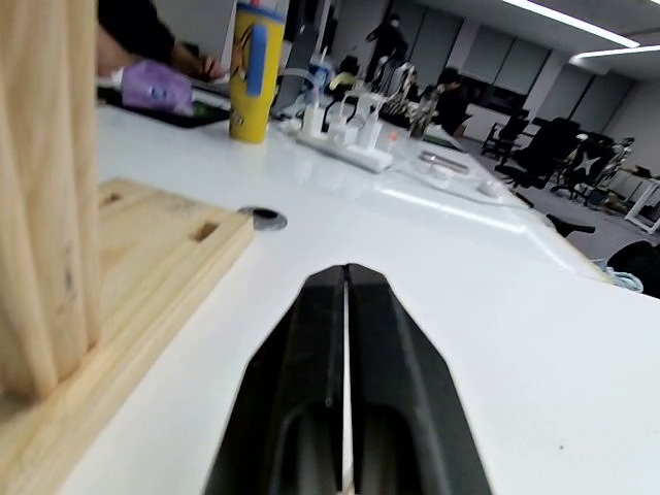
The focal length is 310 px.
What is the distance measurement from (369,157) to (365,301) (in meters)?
0.649

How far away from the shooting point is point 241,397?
0.198 ft

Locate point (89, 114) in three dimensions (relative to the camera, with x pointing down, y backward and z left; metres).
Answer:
(-0.049, -0.105, 0.083)

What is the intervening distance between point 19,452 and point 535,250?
61.6cm

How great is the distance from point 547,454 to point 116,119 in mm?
690

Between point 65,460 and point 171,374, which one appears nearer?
point 65,460

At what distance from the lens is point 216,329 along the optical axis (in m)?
0.206

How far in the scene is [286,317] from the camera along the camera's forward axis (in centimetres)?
7.5

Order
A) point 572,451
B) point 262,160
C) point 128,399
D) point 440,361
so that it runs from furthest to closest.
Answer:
point 262,160
point 572,451
point 128,399
point 440,361

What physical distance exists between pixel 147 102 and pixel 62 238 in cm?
61.6

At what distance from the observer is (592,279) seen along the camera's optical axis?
47.2 centimetres

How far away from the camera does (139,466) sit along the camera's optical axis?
0.135 m

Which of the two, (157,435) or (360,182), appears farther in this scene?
(360,182)

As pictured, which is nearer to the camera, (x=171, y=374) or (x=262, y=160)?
(x=171, y=374)

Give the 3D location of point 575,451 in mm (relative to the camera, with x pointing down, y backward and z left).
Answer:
(122, -200, -155)

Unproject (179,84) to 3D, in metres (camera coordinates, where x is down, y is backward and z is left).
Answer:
(-0.346, -0.610, 0.302)

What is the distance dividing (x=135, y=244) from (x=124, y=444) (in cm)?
13.3

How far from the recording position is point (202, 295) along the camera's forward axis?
0.220 m

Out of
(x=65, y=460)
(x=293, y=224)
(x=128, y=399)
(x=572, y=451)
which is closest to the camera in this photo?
(x=65, y=460)

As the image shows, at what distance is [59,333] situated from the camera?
0.400ft

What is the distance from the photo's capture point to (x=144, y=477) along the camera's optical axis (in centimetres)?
13.2

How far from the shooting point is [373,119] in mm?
681
